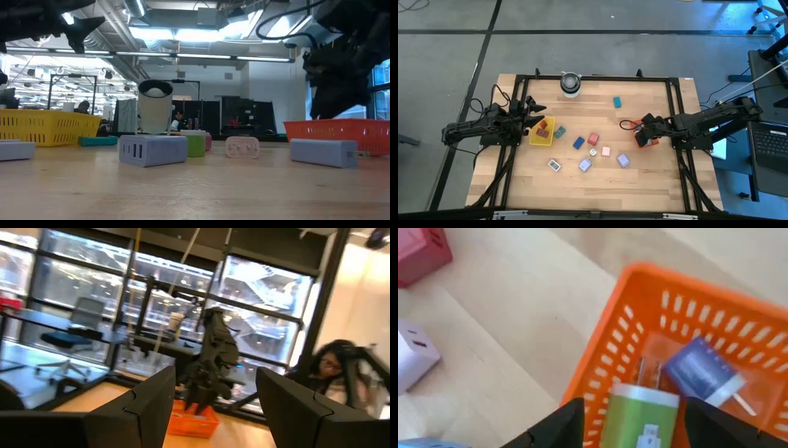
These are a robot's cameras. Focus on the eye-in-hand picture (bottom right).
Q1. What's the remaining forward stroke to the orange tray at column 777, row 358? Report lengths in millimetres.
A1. About 35 mm

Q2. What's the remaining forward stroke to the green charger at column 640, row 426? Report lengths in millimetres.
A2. About 11 mm

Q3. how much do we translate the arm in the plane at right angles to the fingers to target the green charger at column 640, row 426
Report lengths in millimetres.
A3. Right: 2 mm and down: 15 mm

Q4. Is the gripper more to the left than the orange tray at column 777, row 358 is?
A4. Yes

